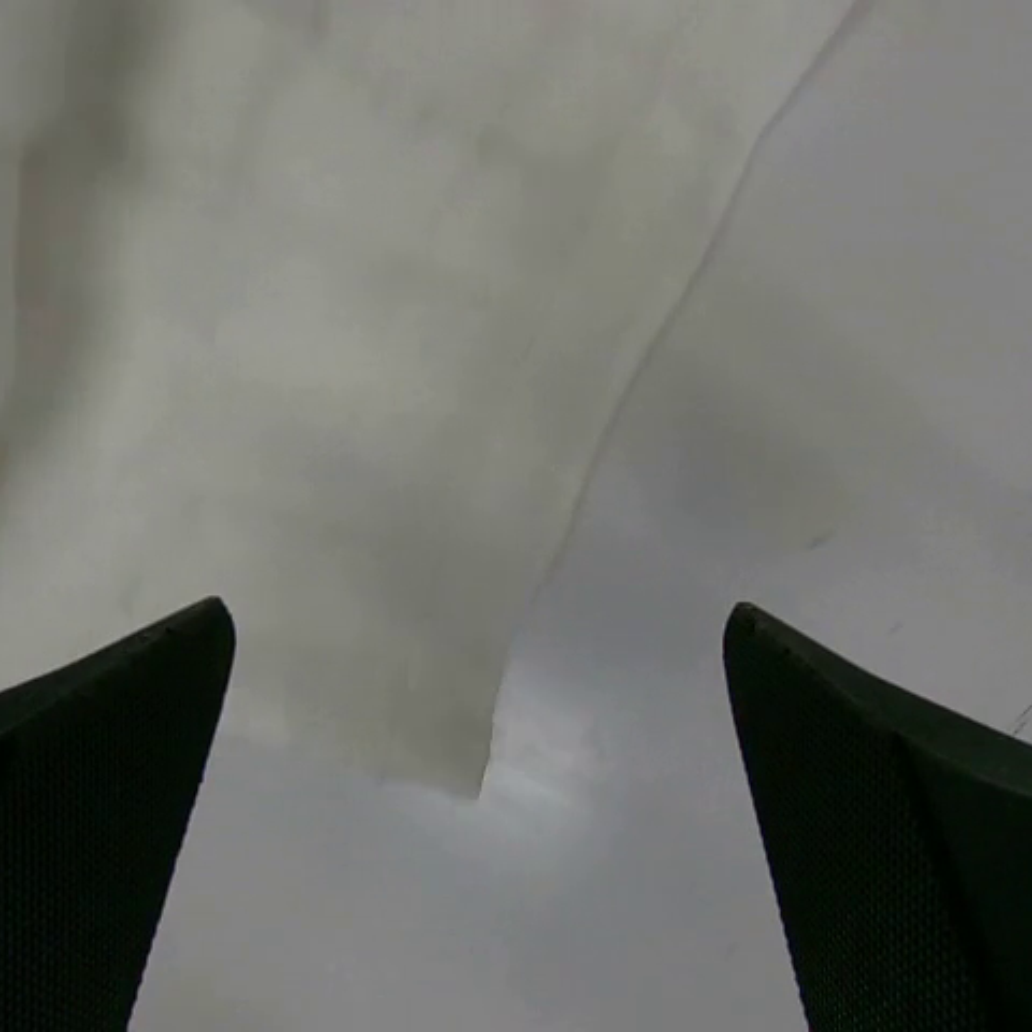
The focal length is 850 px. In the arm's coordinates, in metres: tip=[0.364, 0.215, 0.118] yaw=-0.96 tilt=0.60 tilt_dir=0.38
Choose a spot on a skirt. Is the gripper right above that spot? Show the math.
Skirt: at (299, 325)
Spot straight below the gripper: (437, 479)
Offset right in the image ≈ -0.035 m
Offset up in the image ≈ 0.044 m
Image right, in the arm's axes = (cos(yaw), sin(yaw)) = (cos(-0.96), sin(-0.96)) = (0.574, -0.819)
Image up, in the arm's axes = (-sin(yaw), cos(yaw)) = (0.819, 0.574)
Move = offset right · image right + offset up · image up = -0.035 · (0.574, -0.819) + 0.044 · (0.819, 0.574) = (0.016, 0.054) m
Goal = tip + move = (0.364, 0.215) + (0.016, 0.054) = (0.380, 0.269) m
Length of the move = √(0.016² + 0.054²) = 0.056 m
Lined up (within 0.02 m)? 0.056 ≥ 0.02, so no
